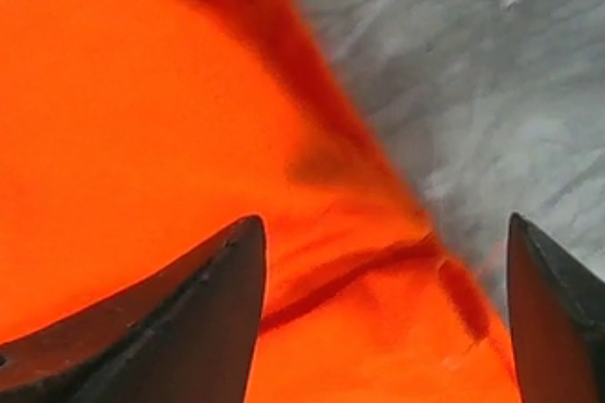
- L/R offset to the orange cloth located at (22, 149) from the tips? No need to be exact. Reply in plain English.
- Measured sideways from the fingers, the position of the orange cloth located at (22, 149) is 3 inches left.
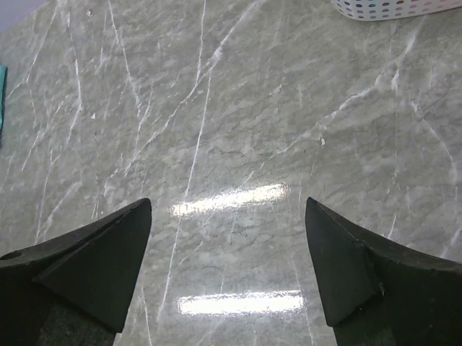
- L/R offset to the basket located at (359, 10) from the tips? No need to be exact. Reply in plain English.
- Measured sideways from the fingers, the position of the basket located at (359, 10) is 5 inches right.
